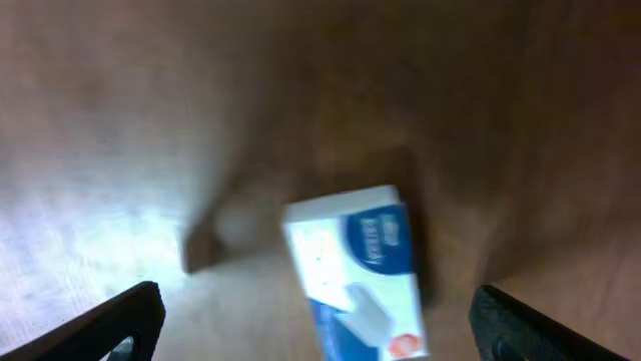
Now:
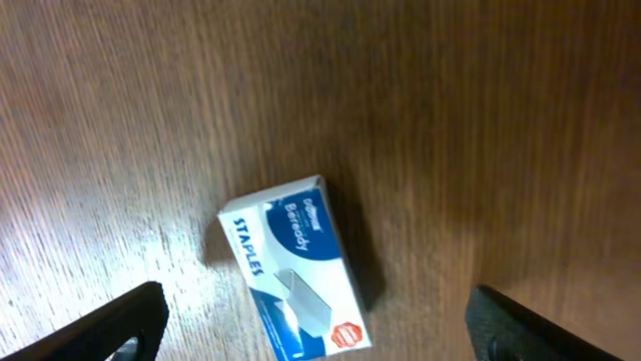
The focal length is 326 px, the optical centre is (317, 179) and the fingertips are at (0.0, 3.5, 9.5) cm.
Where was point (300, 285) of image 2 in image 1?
[366, 298]
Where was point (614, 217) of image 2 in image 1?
out of view
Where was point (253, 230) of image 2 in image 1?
[324, 242]
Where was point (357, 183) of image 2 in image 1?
[424, 193]
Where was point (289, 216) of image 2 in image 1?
[365, 230]
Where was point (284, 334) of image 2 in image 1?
[340, 342]
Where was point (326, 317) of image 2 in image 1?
[387, 329]
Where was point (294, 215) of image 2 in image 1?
[372, 230]
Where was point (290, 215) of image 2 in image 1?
[367, 230]
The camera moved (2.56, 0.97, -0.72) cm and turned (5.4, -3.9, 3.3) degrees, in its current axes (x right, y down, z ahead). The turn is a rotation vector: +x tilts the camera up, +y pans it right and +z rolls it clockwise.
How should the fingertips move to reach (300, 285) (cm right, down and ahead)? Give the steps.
In image 1: (366, 298)
Lens distortion: small
With the camera's turn undone = (366, 298) rotated by (-5.4, 3.9, -3.3) degrees = (400, 332)
Disparity in x = 400 - 300 = 100 px
Pixels from centre = 400 - 317 = 83 px
Depth = (focal length * move right - pixels from centre * move ahead) / disparity = (326 * 2.56 - 83 * (-0.72)) / 100 = (834.56 - (-59.76)) / 100 = 894.32 / 100 = 8.9 cm
Right of the camera = (x - centre x) * depth / focal length = (300 - 317) * 8.9 / 326 = -0.5 cm
Down from the camera = (y - centre y) * depth / focal length = (285 - 179) * 8.9 / 326 = 2.9 cm
Offset = (right, down, depth) - fingertips = (-0.5, 2.9, 8.9) - (0.0, 3.5, 9.5) = (-0.5, -0.6, -0.6) cm
Between the fingers? yes
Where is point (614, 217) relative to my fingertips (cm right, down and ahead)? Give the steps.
In image 1: out of view, so can't triangulate
Depth ~ 9.4 cm
Right of the camera = (x - centre x) * depth / focal length = (614 - 317) * 9.4 / 326 = 8.6 cm
Down from the camera = (y - centre y) * depth / focal length = (217 - 179) * 9.4 / 326 = 1.1 cm
Offset = (right, down, depth) - fingertips = (8.6, 1.1, 9.4) - (0.0, 3.5, 9.5) = (8.6, -2.4, -0.1) cm
Between the fingers? no
